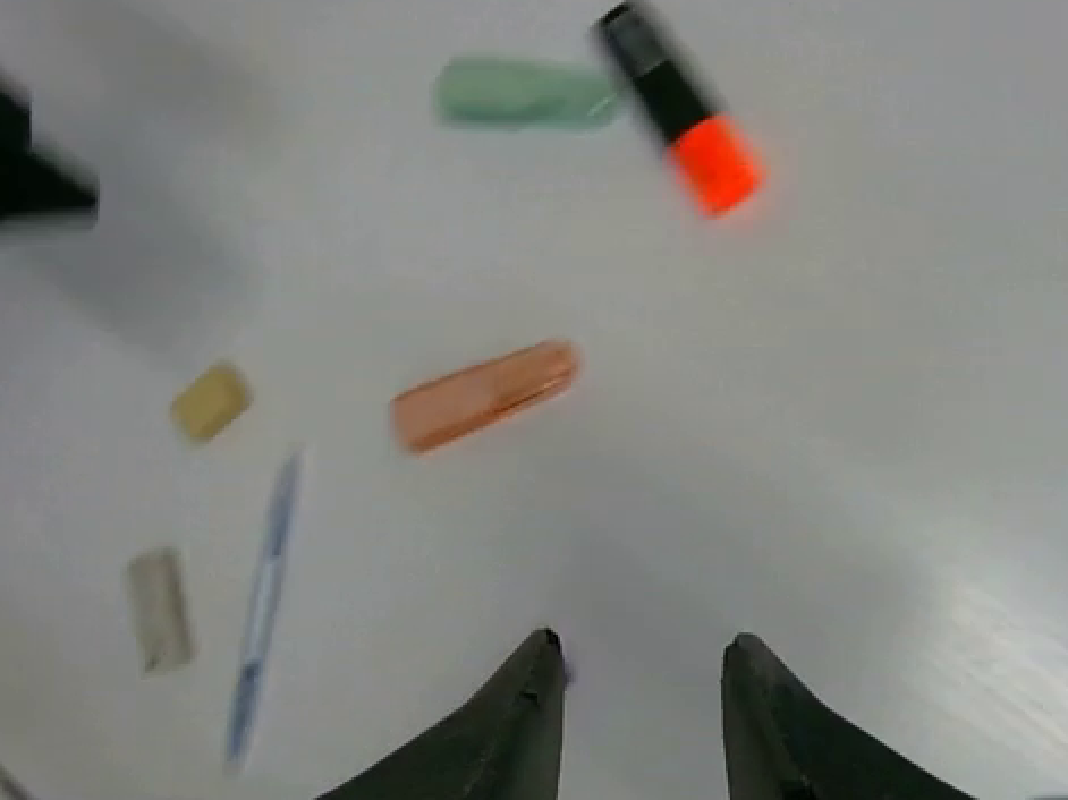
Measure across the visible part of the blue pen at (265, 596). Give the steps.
Real span ≈ 14.7 cm
Opposite edges: (232, 767), (293, 453)
Span in the image = √((293 - 232)² + (767 - 453)²) = 320 px
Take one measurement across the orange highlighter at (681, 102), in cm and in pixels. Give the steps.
Real span ≈ 2.3 cm
Opposite edges: (652, 120), (700, 91)
Span in the image = √((700 - 652)² + (120 - 91)²) = 56 px
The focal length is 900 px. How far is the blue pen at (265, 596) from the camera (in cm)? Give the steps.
Depth = focal length × real span / span in the image = 900 × 14.7 / 320 = 41.3 cm
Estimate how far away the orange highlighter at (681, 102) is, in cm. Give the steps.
Depth = focal length × real span / span in the image = 900 × 2.3 / 56 = 37.0 cm
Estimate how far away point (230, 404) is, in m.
0.415
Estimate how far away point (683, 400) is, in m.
0.372
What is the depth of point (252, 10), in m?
0.443
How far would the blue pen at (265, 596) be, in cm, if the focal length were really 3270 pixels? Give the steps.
Depth = focal length × real span / span in the image = 3270 × 14.7 / 320 = 150.2 cm
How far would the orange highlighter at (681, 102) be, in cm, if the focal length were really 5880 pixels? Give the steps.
Depth = focal length × real span / span in the image = 5880 × 2.3 / 56 = 241.5 cm
